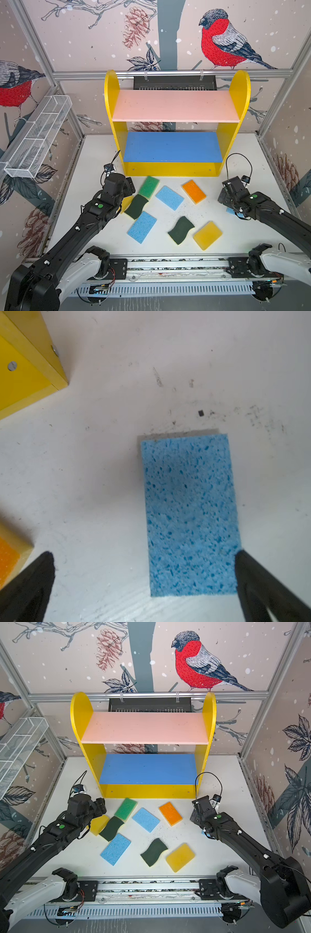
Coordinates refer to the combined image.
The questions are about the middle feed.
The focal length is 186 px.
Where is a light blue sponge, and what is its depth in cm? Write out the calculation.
Location: (190, 514)
Edges: (146, 519), (237, 513)
Apparent size = √((237 - 146)² + (519 - 513)²) = 91 px
True size ≈ 7.5 cm
Distance = focal length · true size / apparent size = 186 · 7.5 / 91 = 15.3 cm
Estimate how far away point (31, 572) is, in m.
0.077
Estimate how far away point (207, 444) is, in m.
0.161
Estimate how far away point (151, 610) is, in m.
0.158
